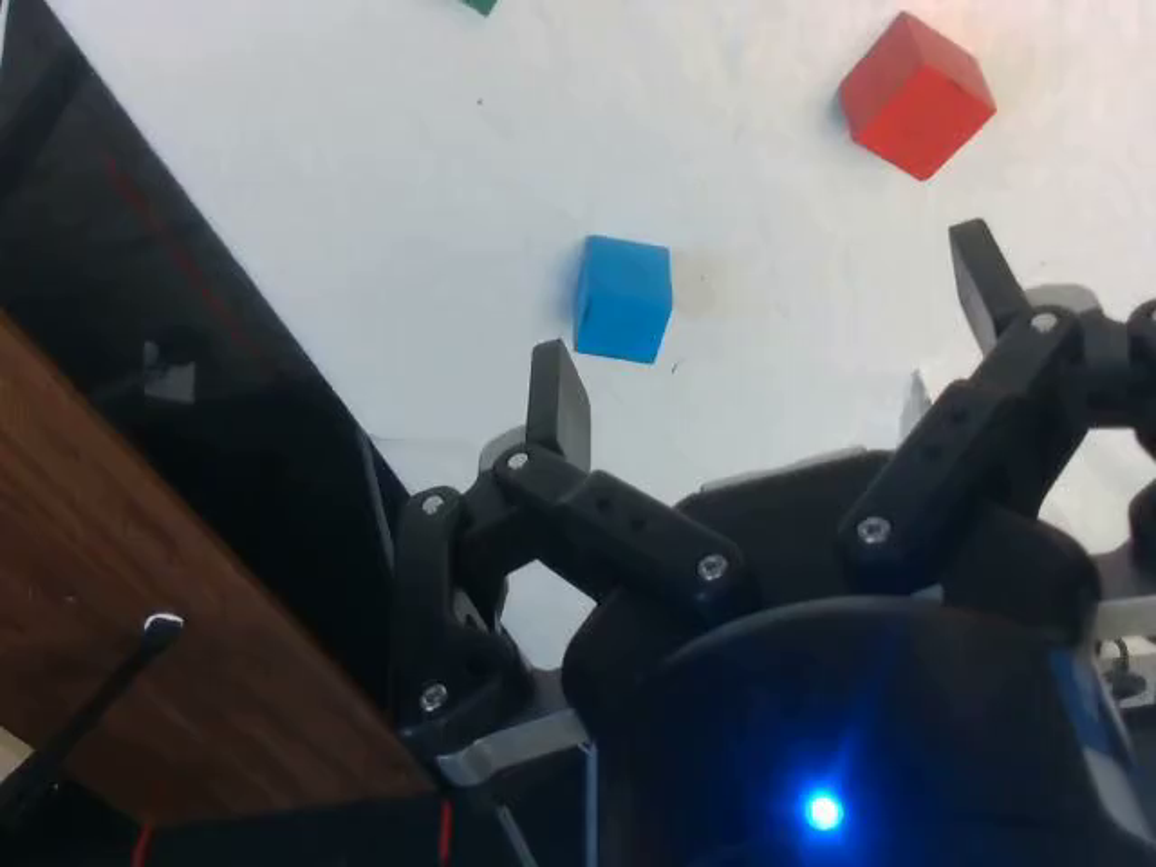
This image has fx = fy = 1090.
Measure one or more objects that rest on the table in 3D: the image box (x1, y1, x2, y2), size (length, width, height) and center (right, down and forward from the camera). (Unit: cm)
- red cube: [840, 13, 995, 181]; [5.0, 4.8, 5.1]; [16.2, -16.6, 53.6] cm
- blue cube: [574, 237, 672, 363]; [5.2, 4.5, 5.4]; [2.4, -8.2, 63.9] cm

